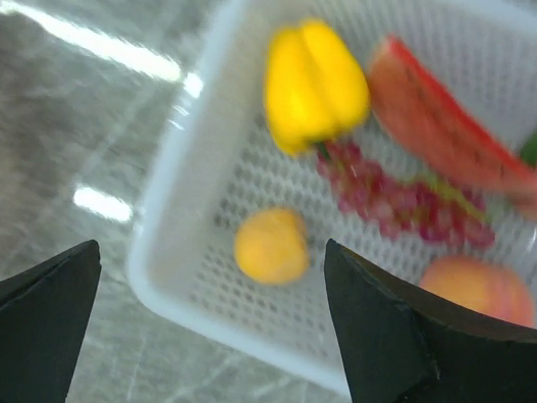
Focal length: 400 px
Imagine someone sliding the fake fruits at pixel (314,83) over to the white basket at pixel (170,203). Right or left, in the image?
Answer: Left
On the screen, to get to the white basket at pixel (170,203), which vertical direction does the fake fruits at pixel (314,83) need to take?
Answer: Down
